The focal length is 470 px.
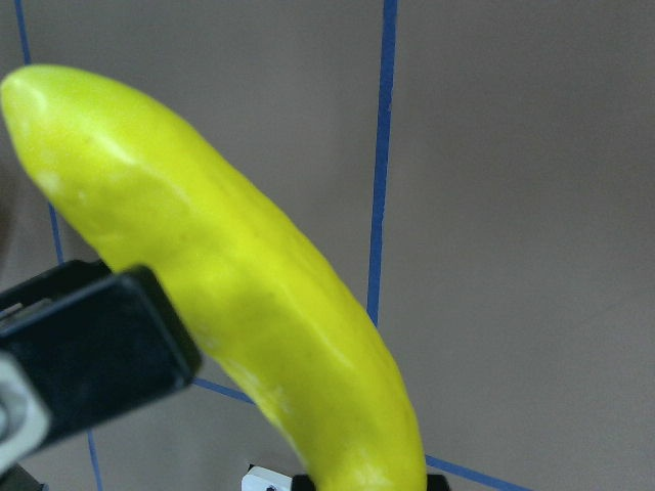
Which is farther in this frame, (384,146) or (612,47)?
(384,146)

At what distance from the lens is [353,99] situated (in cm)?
35.2

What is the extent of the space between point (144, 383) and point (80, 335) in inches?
0.58

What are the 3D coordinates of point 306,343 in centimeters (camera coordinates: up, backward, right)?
(-2.3, -10.7, -0.5)

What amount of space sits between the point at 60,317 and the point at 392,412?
7.6cm

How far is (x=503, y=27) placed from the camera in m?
0.30

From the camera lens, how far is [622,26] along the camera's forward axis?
26.9cm

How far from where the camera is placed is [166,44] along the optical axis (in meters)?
0.41

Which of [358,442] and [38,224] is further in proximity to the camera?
[38,224]

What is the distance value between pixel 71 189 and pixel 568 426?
371mm

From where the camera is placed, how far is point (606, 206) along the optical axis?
29.8 centimetres

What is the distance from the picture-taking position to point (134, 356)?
0.288 ft

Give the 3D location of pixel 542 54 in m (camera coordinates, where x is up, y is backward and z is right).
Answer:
(0.117, -0.291, 0.133)

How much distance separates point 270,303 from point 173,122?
49 mm

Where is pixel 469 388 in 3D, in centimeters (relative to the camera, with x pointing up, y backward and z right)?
(-11.5, -37.6, 11.3)

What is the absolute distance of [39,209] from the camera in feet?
1.83

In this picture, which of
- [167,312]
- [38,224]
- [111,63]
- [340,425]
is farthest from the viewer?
[38,224]

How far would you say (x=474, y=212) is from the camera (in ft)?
1.10

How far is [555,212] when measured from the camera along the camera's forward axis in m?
0.31

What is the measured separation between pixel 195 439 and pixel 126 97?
52.2cm

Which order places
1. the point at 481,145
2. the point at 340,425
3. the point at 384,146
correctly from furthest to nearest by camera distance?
the point at 384,146 → the point at 481,145 → the point at 340,425

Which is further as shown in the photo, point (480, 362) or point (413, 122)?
point (480, 362)

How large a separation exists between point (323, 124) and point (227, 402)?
1.039 feet
